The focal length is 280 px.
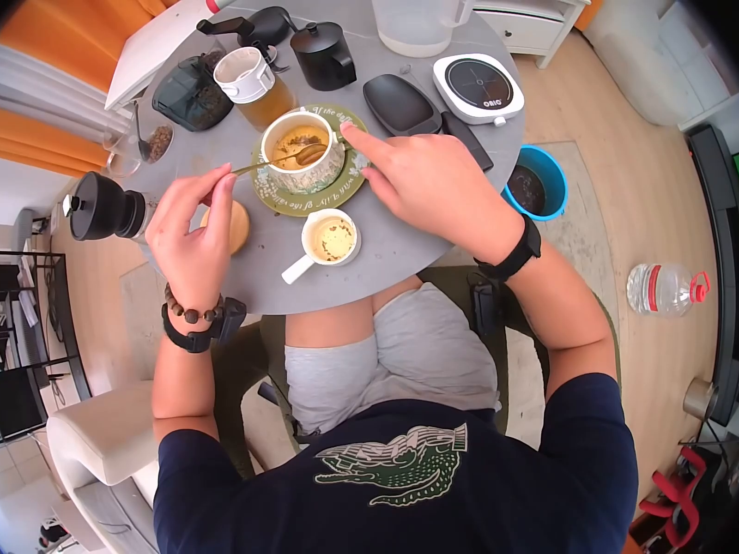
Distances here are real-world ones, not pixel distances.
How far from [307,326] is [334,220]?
0.18 metres

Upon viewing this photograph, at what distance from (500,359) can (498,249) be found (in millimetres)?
441

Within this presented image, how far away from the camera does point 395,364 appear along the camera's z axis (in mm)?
479

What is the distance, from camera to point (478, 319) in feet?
1.89

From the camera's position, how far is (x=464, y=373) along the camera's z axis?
1.551 feet

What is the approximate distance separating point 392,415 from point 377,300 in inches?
8.10

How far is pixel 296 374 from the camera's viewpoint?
1.494ft

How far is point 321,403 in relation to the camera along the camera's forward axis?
44.6 cm

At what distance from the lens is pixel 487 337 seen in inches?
22.53

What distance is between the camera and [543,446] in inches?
9.17

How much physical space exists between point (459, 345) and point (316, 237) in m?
0.34

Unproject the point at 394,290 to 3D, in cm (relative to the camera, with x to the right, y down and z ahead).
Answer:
(4.8, 2.5, 52.9)

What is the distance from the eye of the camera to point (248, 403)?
1044mm

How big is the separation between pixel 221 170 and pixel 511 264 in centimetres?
28.1

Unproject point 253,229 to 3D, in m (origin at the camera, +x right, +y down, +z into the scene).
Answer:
(-0.162, -0.069, 0.372)

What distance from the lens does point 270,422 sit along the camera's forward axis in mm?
1052

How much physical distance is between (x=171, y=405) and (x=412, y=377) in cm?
38.6

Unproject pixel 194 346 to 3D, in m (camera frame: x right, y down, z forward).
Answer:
(-0.196, 0.077, 0.268)
